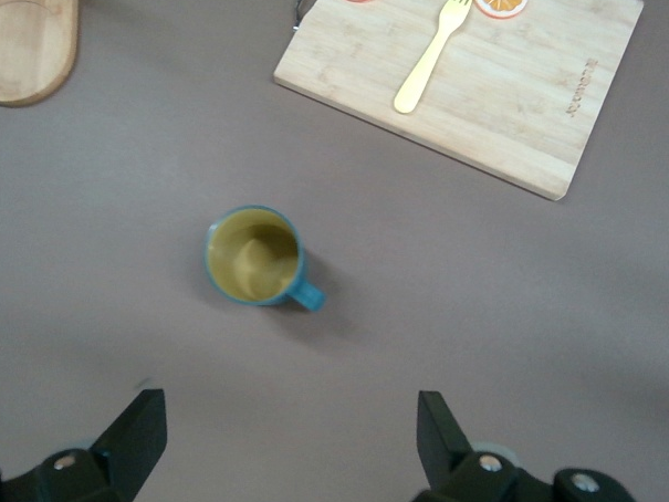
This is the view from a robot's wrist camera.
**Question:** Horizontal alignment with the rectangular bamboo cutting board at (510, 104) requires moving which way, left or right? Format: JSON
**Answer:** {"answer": "right"}

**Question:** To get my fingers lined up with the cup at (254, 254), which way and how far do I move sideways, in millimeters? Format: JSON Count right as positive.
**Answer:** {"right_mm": -56}

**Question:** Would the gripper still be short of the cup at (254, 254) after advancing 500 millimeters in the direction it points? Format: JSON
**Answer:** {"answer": false}

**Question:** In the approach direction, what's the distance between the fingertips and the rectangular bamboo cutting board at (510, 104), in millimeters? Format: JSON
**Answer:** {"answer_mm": 299}

